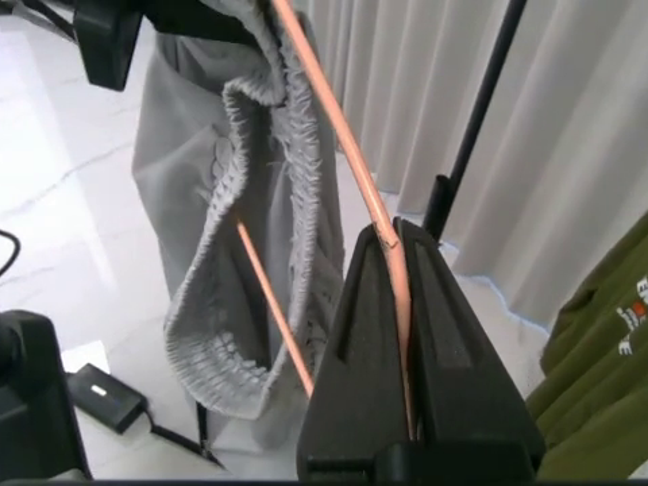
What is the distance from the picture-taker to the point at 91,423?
1.134 meters

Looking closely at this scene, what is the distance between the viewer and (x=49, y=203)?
167.6 cm

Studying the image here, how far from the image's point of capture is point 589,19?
0.995m

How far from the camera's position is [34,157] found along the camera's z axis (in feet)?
6.111

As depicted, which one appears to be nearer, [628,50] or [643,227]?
[643,227]

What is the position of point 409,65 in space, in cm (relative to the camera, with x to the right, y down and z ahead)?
(31.2, -64.3, 154.7)

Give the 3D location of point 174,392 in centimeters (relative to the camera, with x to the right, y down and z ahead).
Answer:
(-40.5, 40.7, 121.4)

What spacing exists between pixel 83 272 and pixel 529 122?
1476 mm

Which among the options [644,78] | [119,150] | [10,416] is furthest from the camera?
[119,150]

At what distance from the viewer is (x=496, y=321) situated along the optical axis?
4.857 feet

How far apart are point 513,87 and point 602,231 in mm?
494

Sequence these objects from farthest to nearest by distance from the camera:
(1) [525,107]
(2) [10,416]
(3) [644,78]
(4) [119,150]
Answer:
1. (4) [119,150]
2. (1) [525,107]
3. (3) [644,78]
4. (2) [10,416]

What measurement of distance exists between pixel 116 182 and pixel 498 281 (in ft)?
5.085

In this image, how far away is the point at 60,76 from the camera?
2.379 metres

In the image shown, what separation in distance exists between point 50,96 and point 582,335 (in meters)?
2.505

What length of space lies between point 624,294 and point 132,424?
114.2 cm

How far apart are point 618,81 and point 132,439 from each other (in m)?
1.491

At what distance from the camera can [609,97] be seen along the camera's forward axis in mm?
1020

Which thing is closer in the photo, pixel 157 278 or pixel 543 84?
pixel 543 84

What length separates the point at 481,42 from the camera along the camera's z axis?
4.232ft

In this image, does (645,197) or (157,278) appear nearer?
(645,197)

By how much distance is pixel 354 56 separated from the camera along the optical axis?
1.804 metres

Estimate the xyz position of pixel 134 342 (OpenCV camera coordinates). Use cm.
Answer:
(-55.2, 29.0, 130.8)
